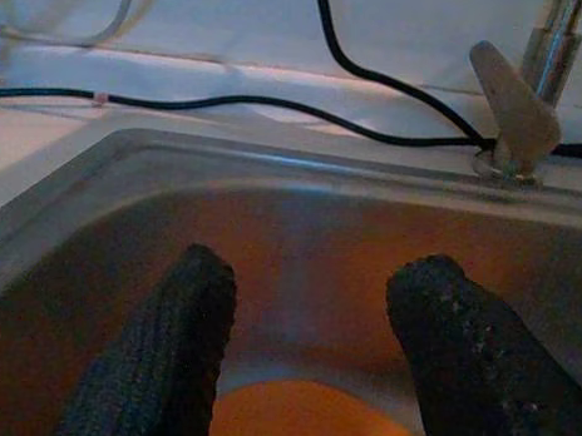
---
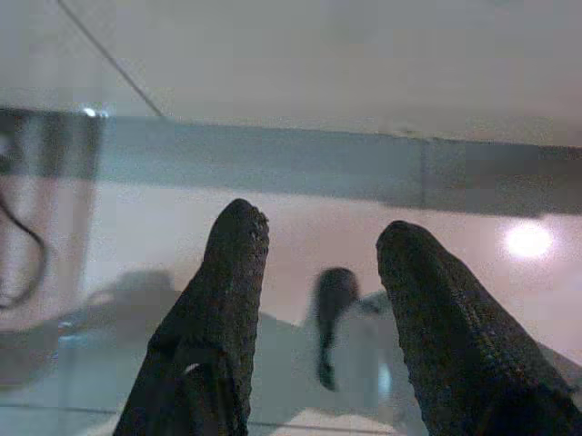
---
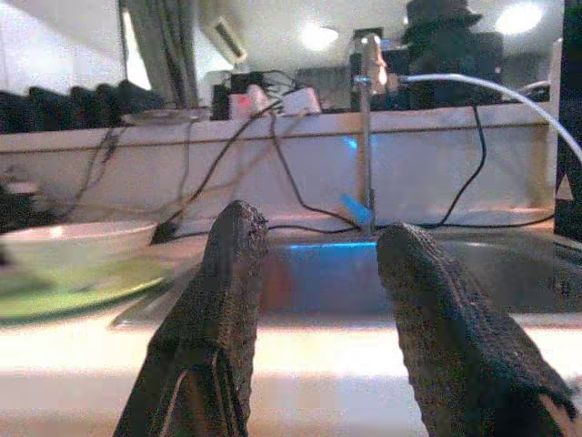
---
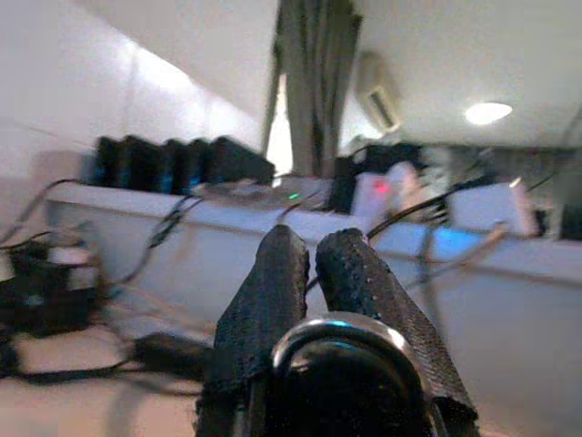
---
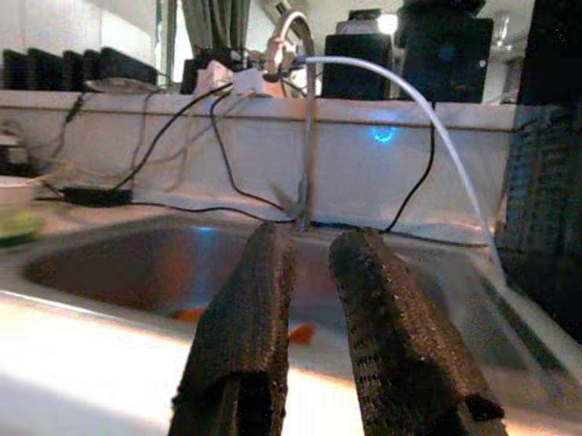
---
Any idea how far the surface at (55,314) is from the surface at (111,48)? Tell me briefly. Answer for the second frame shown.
They're about 474 mm apart.
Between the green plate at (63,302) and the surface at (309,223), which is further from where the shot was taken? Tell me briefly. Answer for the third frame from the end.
The surface at (309,223), by depth.
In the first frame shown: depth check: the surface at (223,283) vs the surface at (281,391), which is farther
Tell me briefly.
The surface at (281,391) is farther.
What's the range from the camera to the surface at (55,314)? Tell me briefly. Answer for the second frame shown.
630 mm, roughly.
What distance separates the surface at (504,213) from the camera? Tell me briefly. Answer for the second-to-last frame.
Roughly 341 mm.
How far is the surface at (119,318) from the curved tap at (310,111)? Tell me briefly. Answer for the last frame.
They're about 474 mm apart.
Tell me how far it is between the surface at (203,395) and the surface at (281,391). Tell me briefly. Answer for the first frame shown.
Straight line: 296 mm.
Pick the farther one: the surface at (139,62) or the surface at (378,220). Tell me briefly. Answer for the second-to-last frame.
The surface at (139,62), I'd say.
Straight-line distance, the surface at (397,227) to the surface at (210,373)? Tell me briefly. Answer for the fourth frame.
About 364 mm apart.
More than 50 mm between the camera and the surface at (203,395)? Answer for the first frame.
yes
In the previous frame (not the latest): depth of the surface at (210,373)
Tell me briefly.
Approximately 64 mm.
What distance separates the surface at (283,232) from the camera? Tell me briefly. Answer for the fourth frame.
That's 96 mm.
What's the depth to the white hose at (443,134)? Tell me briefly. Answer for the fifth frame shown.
343 mm, roughly.
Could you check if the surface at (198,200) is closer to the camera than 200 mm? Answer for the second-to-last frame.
no
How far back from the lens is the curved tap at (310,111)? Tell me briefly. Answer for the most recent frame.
It's 621 mm away.
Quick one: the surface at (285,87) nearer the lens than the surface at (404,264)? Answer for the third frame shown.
no
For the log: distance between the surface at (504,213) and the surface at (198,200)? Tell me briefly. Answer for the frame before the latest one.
About 391 mm.
